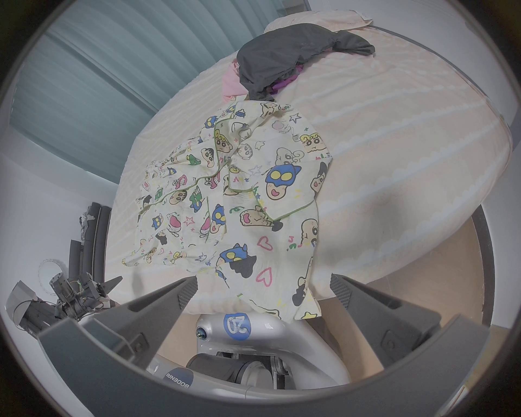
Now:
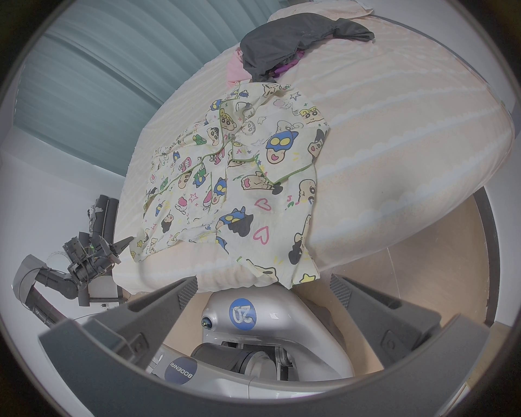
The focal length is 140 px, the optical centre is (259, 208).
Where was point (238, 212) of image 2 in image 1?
[239, 249]
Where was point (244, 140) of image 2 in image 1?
[241, 165]
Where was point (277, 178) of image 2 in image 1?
[277, 215]
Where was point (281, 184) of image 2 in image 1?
[281, 220]
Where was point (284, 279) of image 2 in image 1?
[287, 318]
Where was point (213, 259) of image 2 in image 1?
[212, 291]
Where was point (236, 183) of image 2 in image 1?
[235, 216]
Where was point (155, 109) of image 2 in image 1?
[149, 117]
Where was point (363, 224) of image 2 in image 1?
[363, 263]
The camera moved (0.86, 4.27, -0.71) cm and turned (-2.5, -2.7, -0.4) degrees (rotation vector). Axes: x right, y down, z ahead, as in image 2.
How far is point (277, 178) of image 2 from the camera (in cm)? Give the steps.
Same point in image 1: (277, 215)
Lens distortion: small
Without the rotation = (277, 215) rotated by (2.5, 2.7, 0.4) degrees = (284, 209)
Disparity in y = 209 - 178 = 31 px
Pixels from centre = 209 - 208 = 1 px
Depth = (focal length * move down - pixels from centre * move ahead) / disparity = (140 * 4.27 - 1 * (-0.71)) / 31 = (597.8 - (-0.71)) / 31 = 598.51 / 31 = 19.3 cm
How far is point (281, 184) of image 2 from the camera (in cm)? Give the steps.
Same point in image 1: (281, 220)
Lens distortion: small
Without the rotation = (281, 220) rotated by (2.5, 2.7, 0.4) degrees = (288, 214)
Disparity in y = 214 - 184 = 30 px
Pixels from centre = 214 - 208 = 6 px
Depth = (focal length * move down - pixels from centre * move ahead) / disparity = (140 * 4.27 - 6 * (-0.71)) / 30 = (597.8 - (-4.26)) / 30 = 602.06 / 30 = 20.1 cm
